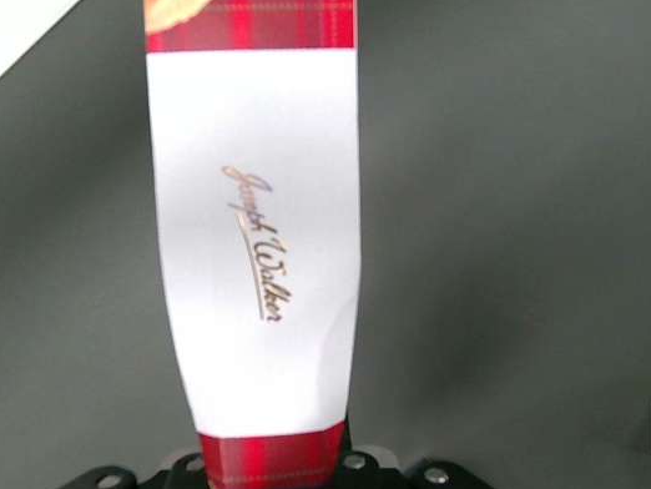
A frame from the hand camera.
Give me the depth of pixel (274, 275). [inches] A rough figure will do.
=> around 4 inches
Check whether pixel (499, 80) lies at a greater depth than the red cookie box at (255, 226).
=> yes
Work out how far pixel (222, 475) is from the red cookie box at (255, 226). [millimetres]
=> around 55 millimetres
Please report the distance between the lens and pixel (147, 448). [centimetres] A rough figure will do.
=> around 46 centimetres
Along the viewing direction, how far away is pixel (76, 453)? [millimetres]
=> around 463 millimetres
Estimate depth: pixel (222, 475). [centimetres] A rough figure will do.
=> around 10 centimetres
